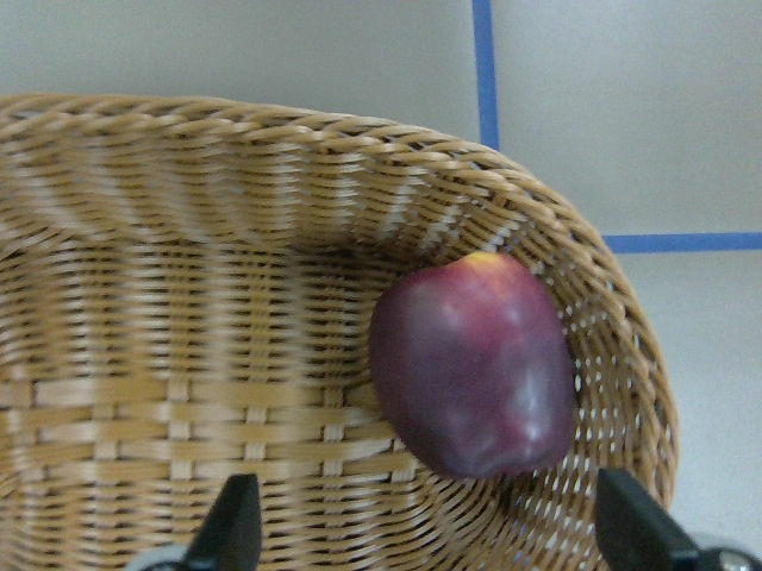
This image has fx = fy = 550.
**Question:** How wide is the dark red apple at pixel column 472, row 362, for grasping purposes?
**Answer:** 7.6 cm

